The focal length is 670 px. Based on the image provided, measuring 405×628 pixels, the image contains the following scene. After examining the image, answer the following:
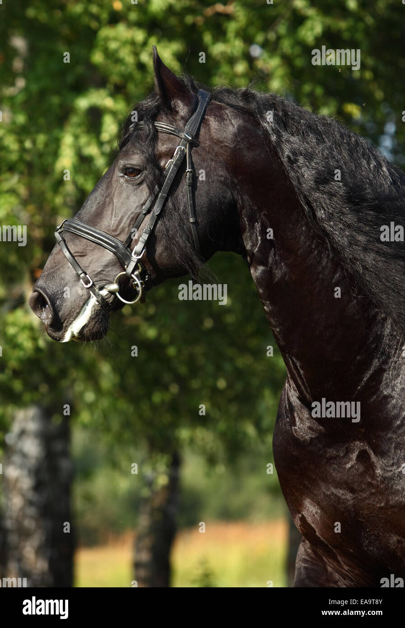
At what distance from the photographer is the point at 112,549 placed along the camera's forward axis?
22.2 meters

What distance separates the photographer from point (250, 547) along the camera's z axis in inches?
911

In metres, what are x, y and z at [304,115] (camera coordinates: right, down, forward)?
(0.48, -0.92, 3.12)

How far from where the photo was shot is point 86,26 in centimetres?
787

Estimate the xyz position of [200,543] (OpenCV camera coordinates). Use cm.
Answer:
(-7, 873, 2550)

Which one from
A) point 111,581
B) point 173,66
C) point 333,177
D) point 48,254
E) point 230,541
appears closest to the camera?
point 333,177

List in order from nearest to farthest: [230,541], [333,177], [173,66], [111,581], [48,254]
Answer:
[333,177] < [173,66] < [48,254] < [111,581] < [230,541]

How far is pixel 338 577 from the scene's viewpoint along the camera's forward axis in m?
3.47

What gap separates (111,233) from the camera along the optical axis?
3.05 metres

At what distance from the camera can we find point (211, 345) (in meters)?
7.75

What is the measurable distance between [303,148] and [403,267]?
70 cm

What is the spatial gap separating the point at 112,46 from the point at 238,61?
53.9 inches

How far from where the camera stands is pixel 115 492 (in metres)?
13.4

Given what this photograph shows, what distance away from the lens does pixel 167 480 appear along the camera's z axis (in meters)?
10.3

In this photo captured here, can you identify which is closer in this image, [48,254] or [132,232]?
[132,232]

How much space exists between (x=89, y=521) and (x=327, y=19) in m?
23.6

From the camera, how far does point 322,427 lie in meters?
3.15

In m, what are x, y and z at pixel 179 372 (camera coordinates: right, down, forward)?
(-0.28, 0.72, 8.26)

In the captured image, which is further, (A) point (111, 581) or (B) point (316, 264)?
(A) point (111, 581)

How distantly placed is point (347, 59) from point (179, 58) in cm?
197

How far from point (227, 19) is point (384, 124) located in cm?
231

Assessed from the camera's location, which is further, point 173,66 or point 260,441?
point 260,441

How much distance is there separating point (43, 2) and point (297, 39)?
315cm
